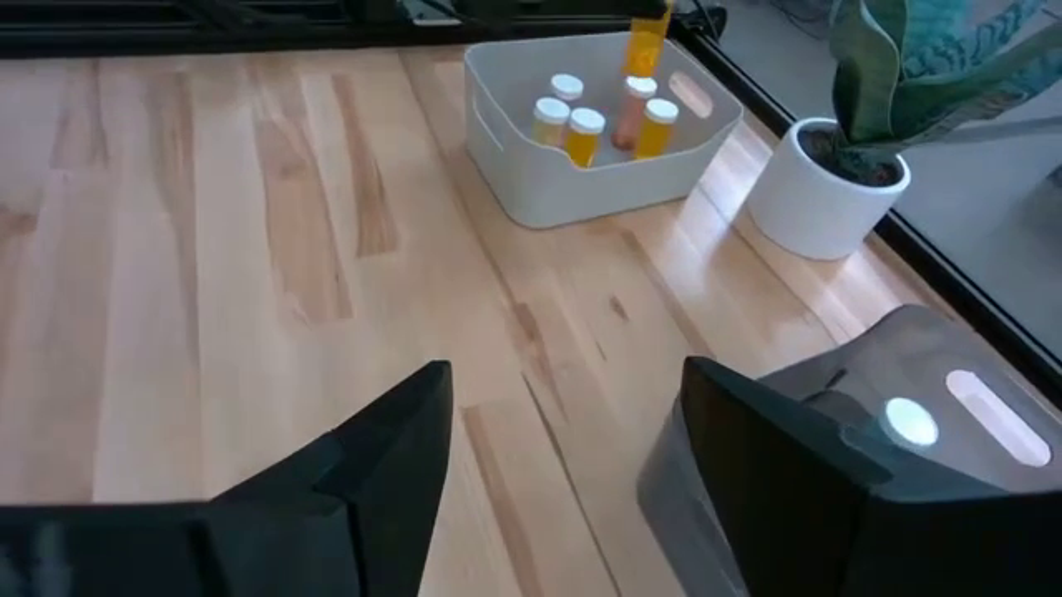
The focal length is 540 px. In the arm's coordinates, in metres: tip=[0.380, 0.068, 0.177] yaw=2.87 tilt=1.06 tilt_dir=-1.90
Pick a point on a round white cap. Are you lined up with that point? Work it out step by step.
Round white cap: pixel (551, 108)
Spot straight below the gripper: (503, 592)
Offset right in the image ≈ 0.021 m
Offset up in the image ≈ 0.313 m
Image right, in the arm's axes = (cos(yaw), sin(yaw)) = (cos(2.87), sin(2.87)) = (-0.963, 0.268)
Image up, in the arm's axes = (-sin(yaw), cos(yaw)) = (-0.268, -0.963)
Move = offset right * image right + offset up * image up = 0.021 * (-0.963, 0.268) + 0.313 * (-0.268, -0.963) = (-0.104, -0.296) m
Goal = tip + move = (0.380, 0.068) + (-0.104, -0.296) = (0.276, -0.228) m
Length of the move = sqrt((-0.104)^2 + (-0.296)^2) = 0.314 m
Lined up (within 0.02 m)? 0.314 >= 0.02, so no
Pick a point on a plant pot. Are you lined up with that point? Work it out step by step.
Plant pot: pixel (817, 213)
Spot straight below the gripper: (503, 592)
Offset right in the image ≈ 0.229 m
Offset up in the image ≈ 0.258 m
Image right, in the arm's axes = (cos(yaw), sin(yaw)) = (cos(2.87), sin(2.87)) = (-0.963, 0.268)
Image up, in the arm's axes = (-sin(yaw), cos(yaw)) = (-0.268, -0.963)
Move = offset right * image right + offset up * image up = 0.229 * (-0.963, 0.268) + 0.258 * (-0.268, -0.963) = (-0.290, -0.187) m
Goal = tip + move = (0.380, 0.068) + (-0.290, -0.187) = (0.090, -0.119) m
Length of the move = sqrt((-0.290)^2 + (-0.187)^2) = 0.345 m
Lined up (within 0.02 m)? 0.345 >= 0.02, so no
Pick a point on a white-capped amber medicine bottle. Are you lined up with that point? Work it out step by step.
White-capped amber medicine bottle: pixel (588, 121)
Spot straight below the gripper: (503, 592)
Offset right in the image ≈ 0.049 m
Offset up in the image ≈ 0.305 m
Image right, in the arm's axes = (cos(yaw), sin(yaw)) = (cos(2.87), sin(2.87)) = (-0.963, 0.268)
Image up, in the arm's axes = (-sin(yaw), cos(yaw)) = (-0.268, -0.963)
Move = offset right * image right + offset up * image up = 0.049 * (-0.963, 0.268) + 0.305 * (-0.268, -0.963) = (-0.129, -0.281) m
Goal = tip + move = (0.380, 0.068) + (-0.129, -0.281) = (0.251, -0.213) m
Length of the move = sqrt((-0.129)^2 + (-0.281)^2) = 0.309 m
Lined up (within 0.02 m)? 0.309 >= 0.02, so no
